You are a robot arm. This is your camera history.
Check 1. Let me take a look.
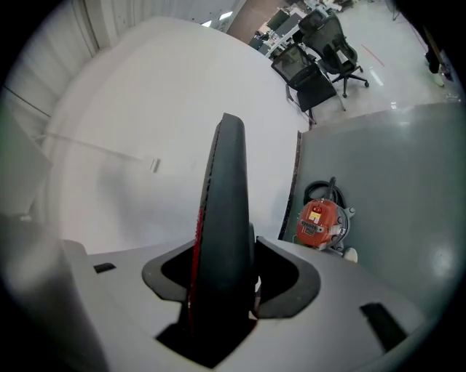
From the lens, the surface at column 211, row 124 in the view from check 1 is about 0.740 metres away.
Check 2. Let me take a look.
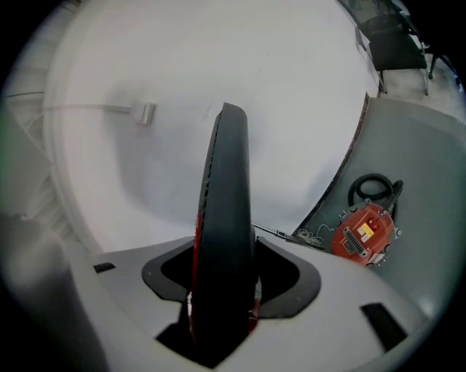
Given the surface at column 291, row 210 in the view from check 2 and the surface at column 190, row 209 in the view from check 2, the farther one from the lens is the surface at column 291, row 210 in the view from check 2.
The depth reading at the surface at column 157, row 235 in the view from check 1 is 0.607 metres.
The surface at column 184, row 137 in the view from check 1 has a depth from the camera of 0.664 metres.
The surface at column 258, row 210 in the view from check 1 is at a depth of 0.932 metres.
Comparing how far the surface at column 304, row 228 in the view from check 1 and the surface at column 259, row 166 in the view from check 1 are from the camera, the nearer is the surface at column 304, row 228 in the view from check 1.
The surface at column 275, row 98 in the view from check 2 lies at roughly 0.395 metres from the camera.
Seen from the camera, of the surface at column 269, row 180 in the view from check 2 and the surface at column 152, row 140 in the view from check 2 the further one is the surface at column 269, row 180 in the view from check 2.
